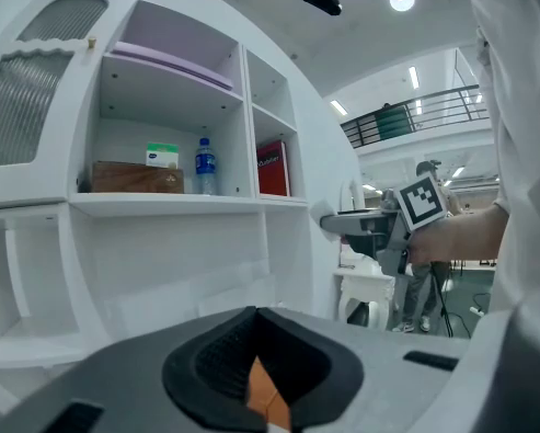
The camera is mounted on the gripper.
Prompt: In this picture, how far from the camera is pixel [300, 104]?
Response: It's about 1229 mm away.

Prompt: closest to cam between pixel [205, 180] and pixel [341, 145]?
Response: Pixel [205, 180].

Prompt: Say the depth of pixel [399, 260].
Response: That's 222 mm.

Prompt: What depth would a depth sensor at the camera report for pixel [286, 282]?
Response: Roughly 748 mm from the viewpoint.

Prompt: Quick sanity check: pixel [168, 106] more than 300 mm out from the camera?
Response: Yes.

